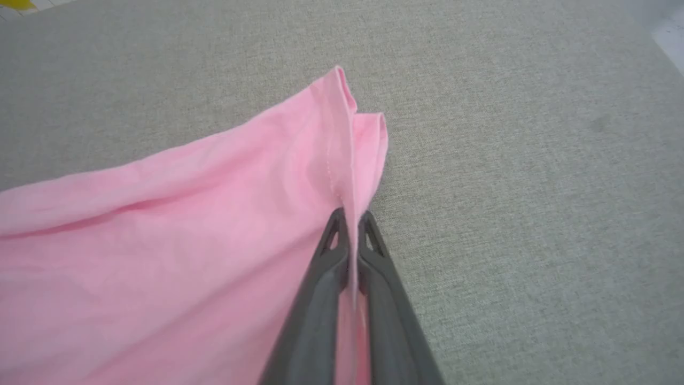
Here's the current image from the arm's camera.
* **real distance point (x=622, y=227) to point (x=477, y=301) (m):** 0.088
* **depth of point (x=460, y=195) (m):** 0.140
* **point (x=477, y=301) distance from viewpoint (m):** 0.123
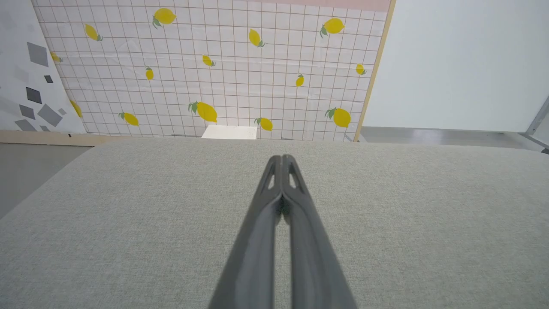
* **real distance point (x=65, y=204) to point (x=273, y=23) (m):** 0.736
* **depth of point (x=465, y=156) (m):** 0.409
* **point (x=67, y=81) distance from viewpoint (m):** 0.806
